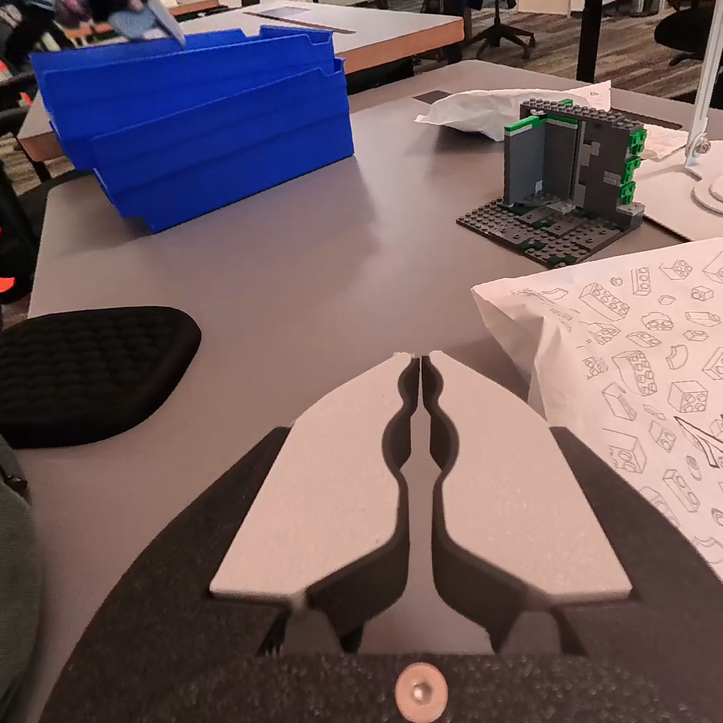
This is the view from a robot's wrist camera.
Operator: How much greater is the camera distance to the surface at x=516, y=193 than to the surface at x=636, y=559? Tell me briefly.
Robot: My estimate is 33.1 cm.
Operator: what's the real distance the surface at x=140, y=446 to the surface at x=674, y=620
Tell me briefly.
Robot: Just about 29.8 cm.
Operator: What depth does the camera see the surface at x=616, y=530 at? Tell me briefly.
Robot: That's 6.6 cm.
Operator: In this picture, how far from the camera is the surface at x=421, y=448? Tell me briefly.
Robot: The camera is 23.8 cm from the surface at x=421, y=448.
